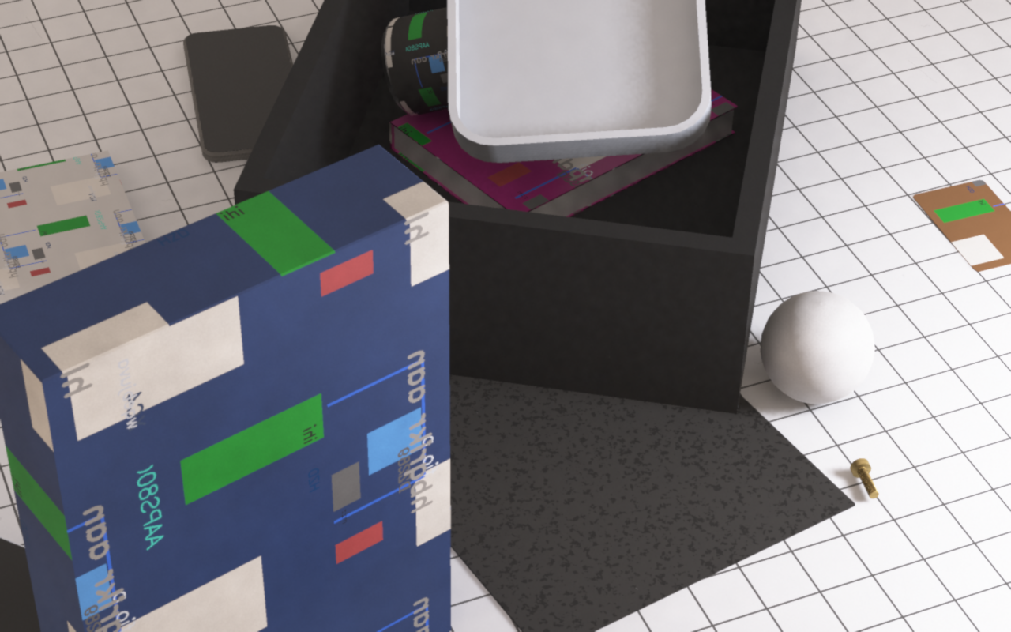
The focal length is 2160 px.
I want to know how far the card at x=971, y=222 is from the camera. That's 1.42 m.
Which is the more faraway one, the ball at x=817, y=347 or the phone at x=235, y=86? the phone
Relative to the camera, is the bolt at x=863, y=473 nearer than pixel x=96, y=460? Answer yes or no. No.
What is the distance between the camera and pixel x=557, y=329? 1.26 m from the camera.
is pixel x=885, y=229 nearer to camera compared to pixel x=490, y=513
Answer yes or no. No.
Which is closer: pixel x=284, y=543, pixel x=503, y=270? It looks like pixel x=284, y=543 is nearer.
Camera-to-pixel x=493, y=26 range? Approximately 1.38 m.
